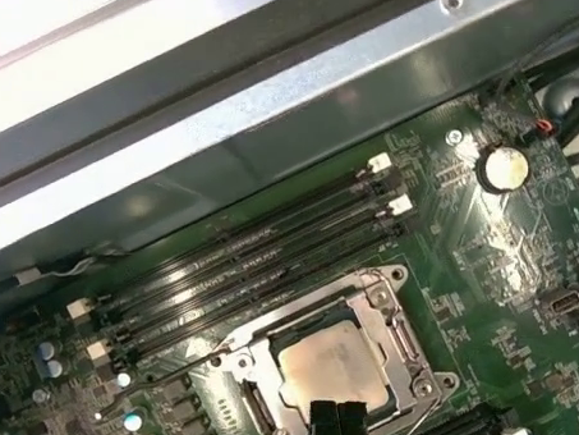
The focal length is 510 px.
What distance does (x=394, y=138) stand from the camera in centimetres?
23.8

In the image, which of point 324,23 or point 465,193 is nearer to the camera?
point 324,23

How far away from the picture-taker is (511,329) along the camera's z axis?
0.232m

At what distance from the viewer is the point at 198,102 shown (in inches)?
3.57

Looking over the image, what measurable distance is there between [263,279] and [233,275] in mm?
14

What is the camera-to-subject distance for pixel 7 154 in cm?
9.0

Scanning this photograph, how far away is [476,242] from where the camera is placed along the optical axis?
0.770 feet

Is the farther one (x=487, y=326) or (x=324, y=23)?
(x=487, y=326)

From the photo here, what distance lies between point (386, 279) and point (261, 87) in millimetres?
158

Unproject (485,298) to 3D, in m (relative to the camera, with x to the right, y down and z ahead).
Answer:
(0.092, 0.038, 0.233)

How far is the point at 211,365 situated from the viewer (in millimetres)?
236

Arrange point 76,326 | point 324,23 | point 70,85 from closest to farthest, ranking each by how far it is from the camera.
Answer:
point 324,23, point 76,326, point 70,85

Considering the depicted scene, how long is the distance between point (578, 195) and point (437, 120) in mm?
75

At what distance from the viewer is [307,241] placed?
0.772 ft

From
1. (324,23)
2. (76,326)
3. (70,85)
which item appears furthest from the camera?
(70,85)

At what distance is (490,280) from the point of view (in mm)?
234

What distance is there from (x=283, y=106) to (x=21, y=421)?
226 mm

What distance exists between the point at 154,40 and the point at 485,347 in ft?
0.742

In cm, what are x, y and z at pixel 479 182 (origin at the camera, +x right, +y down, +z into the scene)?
(9.0, -1.6, 23.6)

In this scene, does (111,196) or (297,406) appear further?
(297,406)

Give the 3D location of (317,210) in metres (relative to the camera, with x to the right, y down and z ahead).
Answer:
(0.013, -0.003, 0.236)

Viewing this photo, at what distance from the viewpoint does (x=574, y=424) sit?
23.0 cm

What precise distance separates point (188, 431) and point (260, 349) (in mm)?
50
